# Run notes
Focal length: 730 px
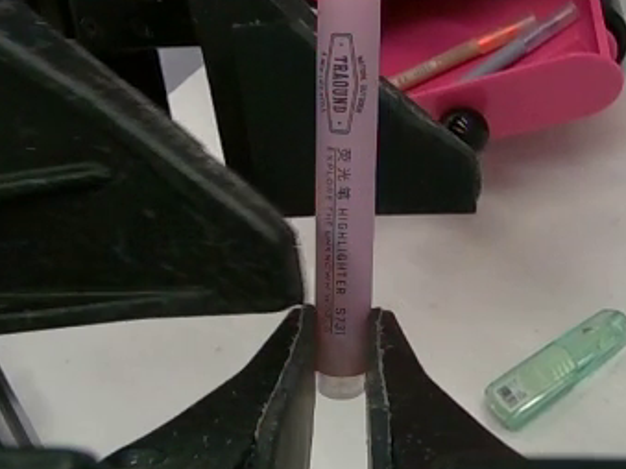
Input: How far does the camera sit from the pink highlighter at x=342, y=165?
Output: Around 0.130 m
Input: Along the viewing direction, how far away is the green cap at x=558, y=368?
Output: Around 0.363 m
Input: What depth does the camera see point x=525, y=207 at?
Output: Around 0.453 m
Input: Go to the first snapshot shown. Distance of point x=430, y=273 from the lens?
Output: Around 0.455 m
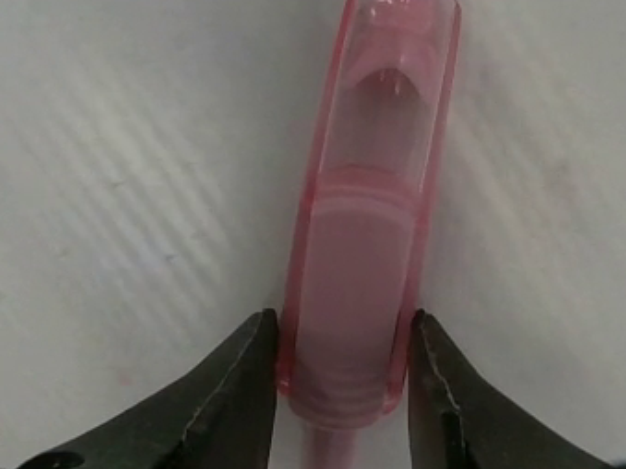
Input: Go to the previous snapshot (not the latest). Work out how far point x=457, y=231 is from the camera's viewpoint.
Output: Around 0.468 m
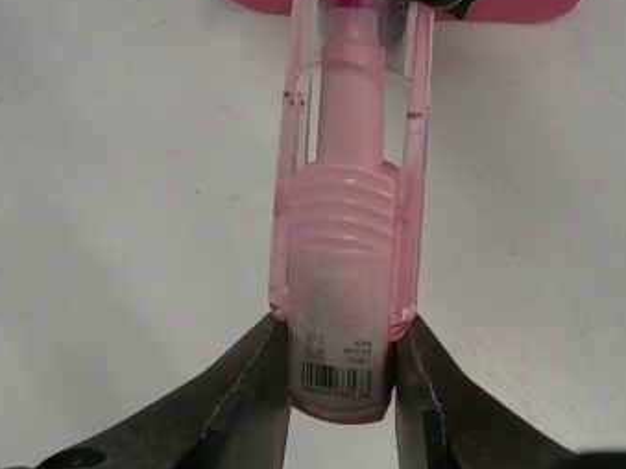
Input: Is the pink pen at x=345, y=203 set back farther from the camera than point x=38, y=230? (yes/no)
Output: No
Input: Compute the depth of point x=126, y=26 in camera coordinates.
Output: Around 0.405 m
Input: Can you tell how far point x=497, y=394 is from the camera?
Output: Around 0.325 m
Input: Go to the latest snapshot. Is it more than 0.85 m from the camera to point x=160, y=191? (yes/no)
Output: No
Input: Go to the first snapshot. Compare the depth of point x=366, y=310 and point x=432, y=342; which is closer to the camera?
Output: Point x=366, y=310
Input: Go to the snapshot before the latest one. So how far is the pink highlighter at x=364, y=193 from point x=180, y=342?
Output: Around 0.052 m
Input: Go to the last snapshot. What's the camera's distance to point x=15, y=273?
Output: Around 0.373 m
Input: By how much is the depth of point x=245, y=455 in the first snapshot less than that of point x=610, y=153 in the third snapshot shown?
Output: 0.274 m
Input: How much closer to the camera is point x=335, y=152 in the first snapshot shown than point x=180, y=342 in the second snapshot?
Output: 0.025 m
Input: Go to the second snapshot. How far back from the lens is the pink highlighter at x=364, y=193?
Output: Around 0.135 m
